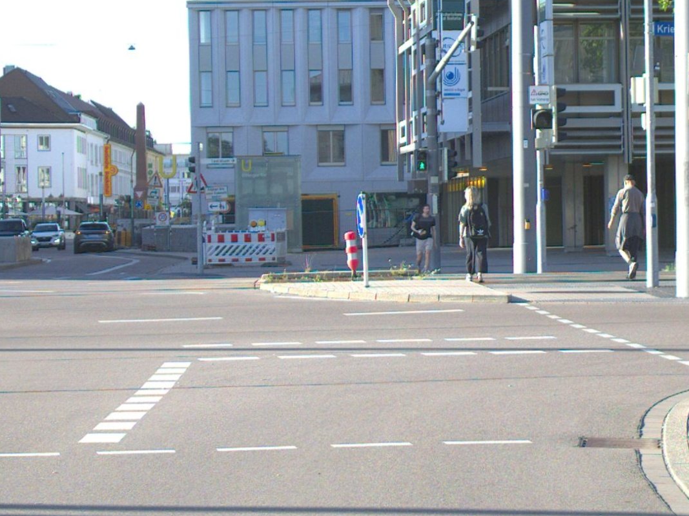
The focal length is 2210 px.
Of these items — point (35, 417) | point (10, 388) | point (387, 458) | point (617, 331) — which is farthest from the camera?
point (617, 331)

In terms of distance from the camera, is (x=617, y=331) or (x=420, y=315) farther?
(x=420, y=315)

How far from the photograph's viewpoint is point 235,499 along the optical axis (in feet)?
36.5

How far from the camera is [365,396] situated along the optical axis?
16855mm

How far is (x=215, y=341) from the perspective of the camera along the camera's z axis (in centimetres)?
2321

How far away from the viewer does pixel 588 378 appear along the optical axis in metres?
18.5

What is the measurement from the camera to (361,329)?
2458 centimetres

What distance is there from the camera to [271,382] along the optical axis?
18.2m

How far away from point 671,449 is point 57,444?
377 cm

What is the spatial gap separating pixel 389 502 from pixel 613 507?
1.11 metres

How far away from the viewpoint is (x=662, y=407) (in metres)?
15.8

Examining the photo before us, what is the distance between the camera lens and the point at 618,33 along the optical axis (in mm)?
72105

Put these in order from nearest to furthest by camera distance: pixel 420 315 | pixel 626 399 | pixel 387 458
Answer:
pixel 387 458 < pixel 626 399 < pixel 420 315

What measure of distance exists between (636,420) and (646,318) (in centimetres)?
1096

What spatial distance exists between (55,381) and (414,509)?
823 centimetres

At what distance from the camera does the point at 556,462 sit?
1264cm

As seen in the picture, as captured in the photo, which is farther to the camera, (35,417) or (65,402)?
(65,402)

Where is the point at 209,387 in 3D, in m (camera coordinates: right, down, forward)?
(-1.09, 1.04, 17.96)

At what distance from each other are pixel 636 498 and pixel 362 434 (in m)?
3.18

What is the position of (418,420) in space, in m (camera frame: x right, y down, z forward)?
(0.50, 1.09, 14.91)

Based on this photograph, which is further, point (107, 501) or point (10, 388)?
point (10, 388)

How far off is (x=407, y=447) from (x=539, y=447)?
80 cm

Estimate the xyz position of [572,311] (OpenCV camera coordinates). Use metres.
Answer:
(2.76, 0.65, 26.71)
